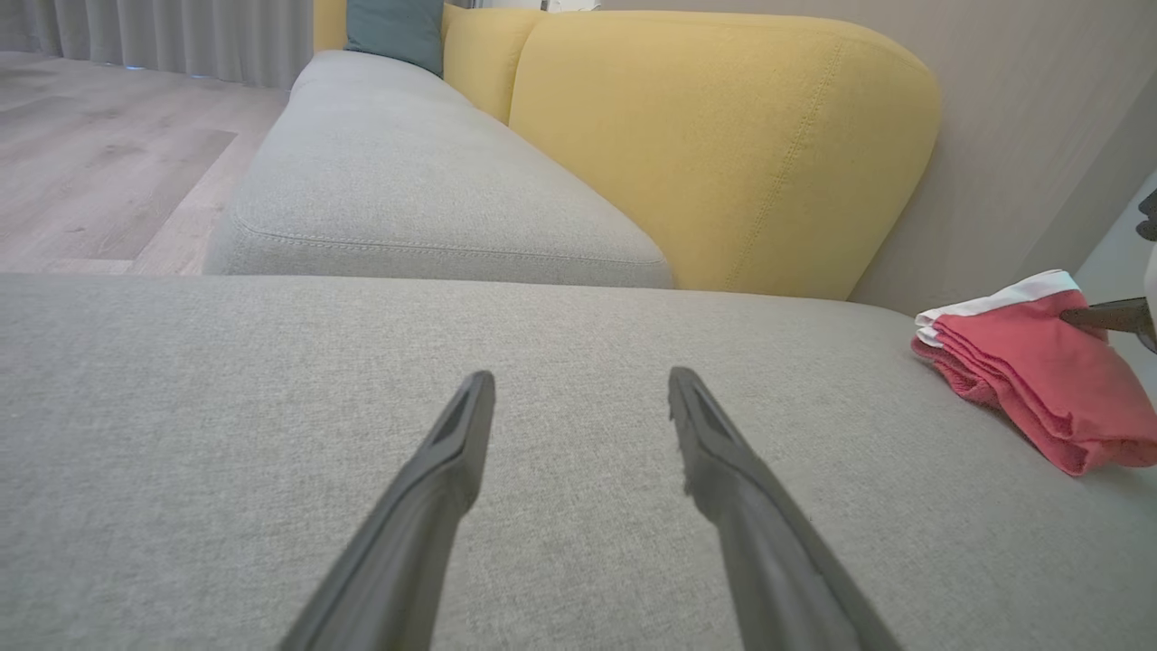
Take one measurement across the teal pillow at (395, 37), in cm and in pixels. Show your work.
Actual size ≈ 44.6 cm
Endpoints: (347, 37), (441, 38)
Size in pixels = √((441 - 347)² + (38 - 37)²) = 94 px
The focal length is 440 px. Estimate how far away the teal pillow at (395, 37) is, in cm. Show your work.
Distance from the camera = focal length × actual size / size in pixels = 440 × 44.6 / 94 = 208.8 cm
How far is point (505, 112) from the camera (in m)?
1.462
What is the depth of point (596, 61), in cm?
93.0
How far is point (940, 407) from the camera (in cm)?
33.1
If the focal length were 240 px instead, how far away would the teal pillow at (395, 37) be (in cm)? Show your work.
Distance from the camera = focal length × actual size / size in pixels = 240 × 44.6 / 94 = 113.9 cm
